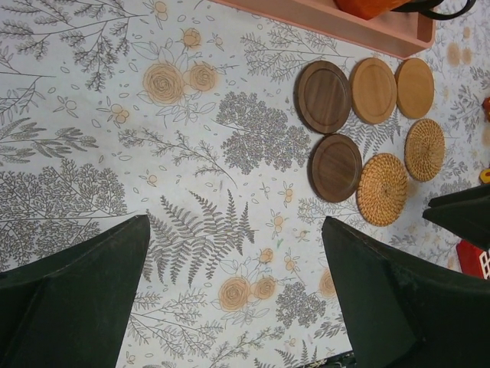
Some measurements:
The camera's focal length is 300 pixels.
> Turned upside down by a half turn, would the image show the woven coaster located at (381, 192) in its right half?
no
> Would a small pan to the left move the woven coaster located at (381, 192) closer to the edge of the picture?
yes
